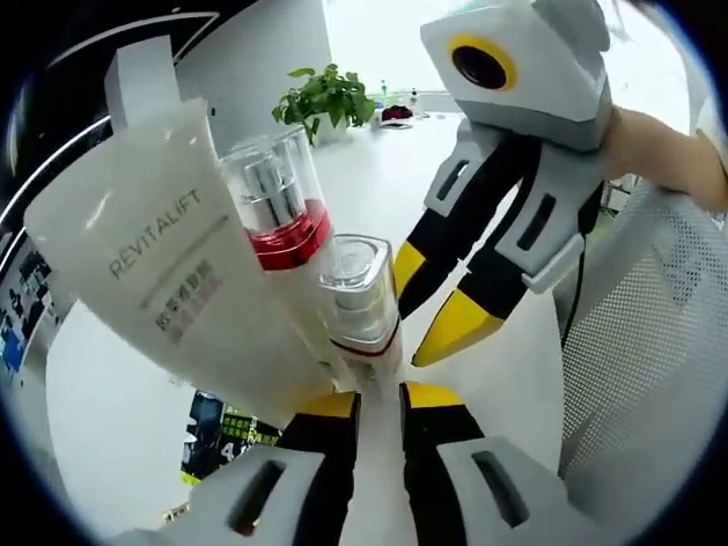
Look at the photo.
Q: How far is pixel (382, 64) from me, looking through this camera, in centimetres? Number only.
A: 162.8
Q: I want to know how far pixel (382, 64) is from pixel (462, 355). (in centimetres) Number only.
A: 245.2
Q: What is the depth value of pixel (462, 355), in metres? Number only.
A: 0.173
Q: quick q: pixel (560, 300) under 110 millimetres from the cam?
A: No
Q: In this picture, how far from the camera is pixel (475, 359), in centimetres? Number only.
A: 16.9
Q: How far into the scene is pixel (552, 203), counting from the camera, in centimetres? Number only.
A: 7.3
